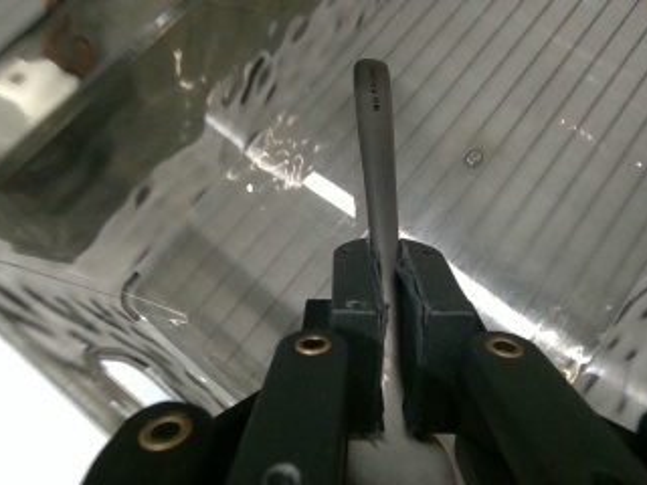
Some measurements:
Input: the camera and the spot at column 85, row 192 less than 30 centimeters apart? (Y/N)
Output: Y
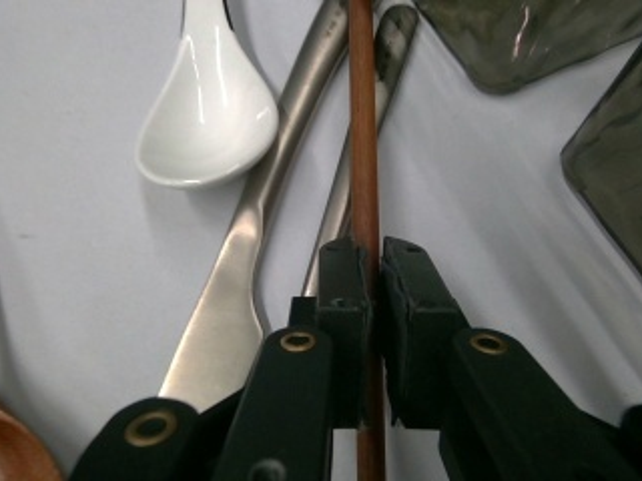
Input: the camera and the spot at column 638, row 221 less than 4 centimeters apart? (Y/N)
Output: N
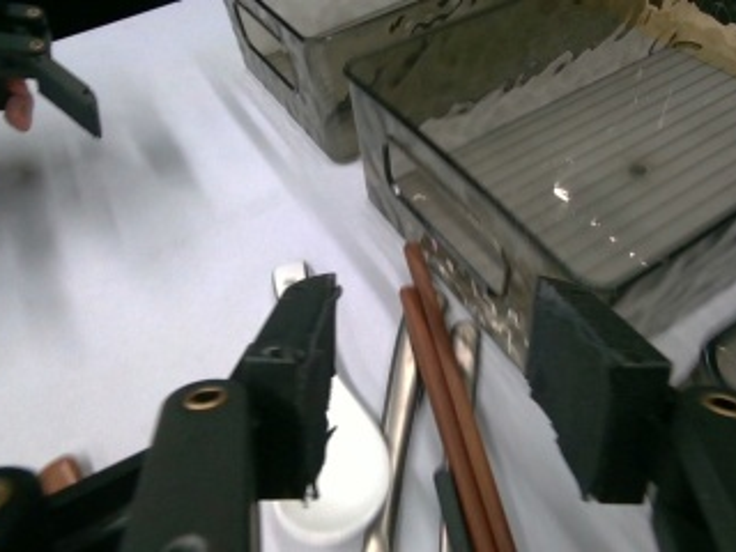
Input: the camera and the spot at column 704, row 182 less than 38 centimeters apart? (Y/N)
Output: Y
